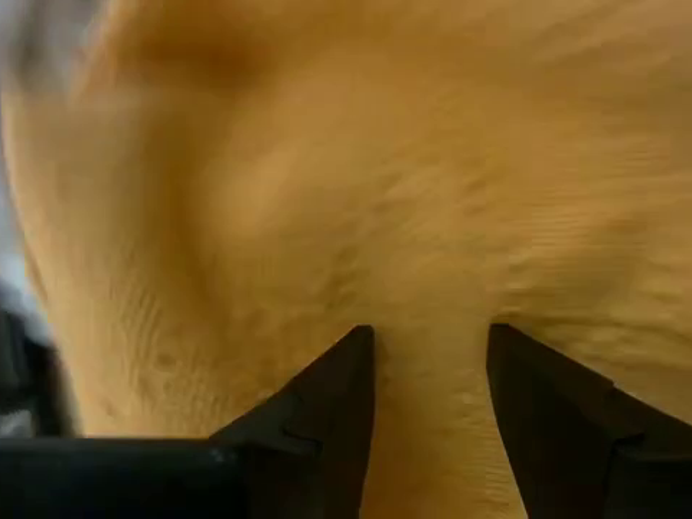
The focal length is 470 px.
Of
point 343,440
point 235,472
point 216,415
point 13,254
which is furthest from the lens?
point 13,254

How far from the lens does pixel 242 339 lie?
0.119 meters

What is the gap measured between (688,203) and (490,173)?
0.036 metres

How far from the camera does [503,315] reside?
0.097 m

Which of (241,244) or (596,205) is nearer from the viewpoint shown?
(596,205)

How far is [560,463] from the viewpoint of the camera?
6.6 cm

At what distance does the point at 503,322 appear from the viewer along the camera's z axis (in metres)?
0.100

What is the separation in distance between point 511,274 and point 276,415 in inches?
2.21

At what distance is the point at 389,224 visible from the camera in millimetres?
104

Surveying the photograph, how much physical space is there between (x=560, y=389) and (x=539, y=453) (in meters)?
0.013

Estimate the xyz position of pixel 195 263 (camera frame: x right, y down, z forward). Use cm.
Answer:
(-3.8, 0.1, 12.0)

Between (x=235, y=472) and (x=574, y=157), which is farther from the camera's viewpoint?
(x=574, y=157)

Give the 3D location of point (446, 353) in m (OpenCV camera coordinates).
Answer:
(0.022, 0.021, 0.103)

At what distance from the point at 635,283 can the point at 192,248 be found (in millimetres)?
100

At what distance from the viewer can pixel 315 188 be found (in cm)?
11.0

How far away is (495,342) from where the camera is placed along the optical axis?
0.093 m

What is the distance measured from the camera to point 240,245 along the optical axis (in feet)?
0.388

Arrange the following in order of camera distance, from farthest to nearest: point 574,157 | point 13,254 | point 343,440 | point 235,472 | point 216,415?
point 13,254, point 216,415, point 574,157, point 343,440, point 235,472

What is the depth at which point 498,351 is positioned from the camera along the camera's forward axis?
0.092 m

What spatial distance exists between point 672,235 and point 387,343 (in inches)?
2.42

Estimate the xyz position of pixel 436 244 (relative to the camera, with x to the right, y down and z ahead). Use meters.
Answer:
(0.020, -0.003, 0.101)

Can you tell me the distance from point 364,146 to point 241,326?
0.054 m

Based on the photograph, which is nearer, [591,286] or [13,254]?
[591,286]
